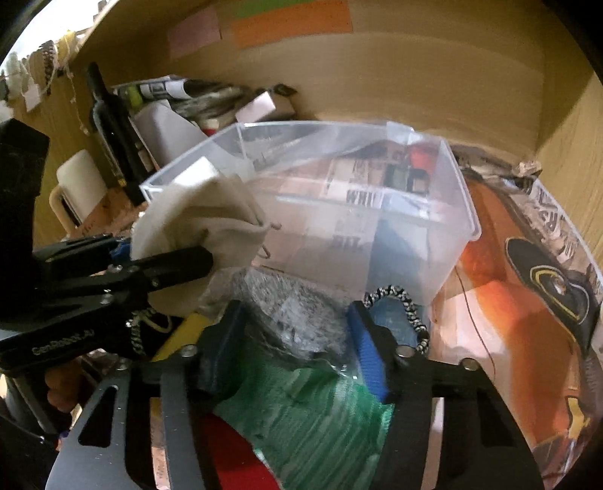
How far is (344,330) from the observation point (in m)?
0.10

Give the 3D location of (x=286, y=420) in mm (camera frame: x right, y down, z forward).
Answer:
(-4, 72, 79)

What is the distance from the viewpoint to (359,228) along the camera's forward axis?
0.12 metres

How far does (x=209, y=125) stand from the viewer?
1.039 feet

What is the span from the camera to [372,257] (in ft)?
0.43

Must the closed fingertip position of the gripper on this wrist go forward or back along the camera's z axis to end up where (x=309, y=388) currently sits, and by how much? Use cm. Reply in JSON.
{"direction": "back", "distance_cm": 3.8}

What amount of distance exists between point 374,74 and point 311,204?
0.30 meters

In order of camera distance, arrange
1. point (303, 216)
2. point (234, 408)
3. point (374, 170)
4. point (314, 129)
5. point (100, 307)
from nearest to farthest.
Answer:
1. point (100, 307)
2. point (234, 408)
3. point (303, 216)
4. point (314, 129)
5. point (374, 170)

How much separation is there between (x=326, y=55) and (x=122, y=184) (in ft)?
1.29

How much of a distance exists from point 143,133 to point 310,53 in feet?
0.97

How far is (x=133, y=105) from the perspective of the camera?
0.898ft

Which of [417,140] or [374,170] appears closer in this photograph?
[417,140]

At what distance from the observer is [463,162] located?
0.29 m

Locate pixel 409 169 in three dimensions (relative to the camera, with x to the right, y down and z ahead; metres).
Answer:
(0.137, -0.097, 0.246)

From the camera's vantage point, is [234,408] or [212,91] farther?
[212,91]

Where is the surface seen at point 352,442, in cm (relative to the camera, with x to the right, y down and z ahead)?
(2.2, 7.7, 6.7)

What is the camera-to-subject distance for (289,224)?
139mm

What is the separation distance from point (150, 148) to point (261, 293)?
0.35 meters

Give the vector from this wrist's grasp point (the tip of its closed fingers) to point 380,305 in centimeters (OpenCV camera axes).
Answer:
(5.4, 0.0, 1.4)

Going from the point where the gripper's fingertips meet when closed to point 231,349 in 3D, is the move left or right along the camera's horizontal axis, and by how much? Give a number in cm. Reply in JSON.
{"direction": "left", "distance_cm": 2.7}

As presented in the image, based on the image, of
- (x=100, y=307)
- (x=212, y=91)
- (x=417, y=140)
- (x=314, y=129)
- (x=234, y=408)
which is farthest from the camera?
(x=212, y=91)

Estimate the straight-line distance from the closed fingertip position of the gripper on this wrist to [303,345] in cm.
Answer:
2.9

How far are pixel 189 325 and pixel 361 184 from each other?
0.766ft

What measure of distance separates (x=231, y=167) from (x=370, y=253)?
222mm

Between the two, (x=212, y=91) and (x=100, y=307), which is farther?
(x=212, y=91)

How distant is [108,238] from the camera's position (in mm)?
130

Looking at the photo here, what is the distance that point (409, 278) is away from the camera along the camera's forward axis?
132 millimetres
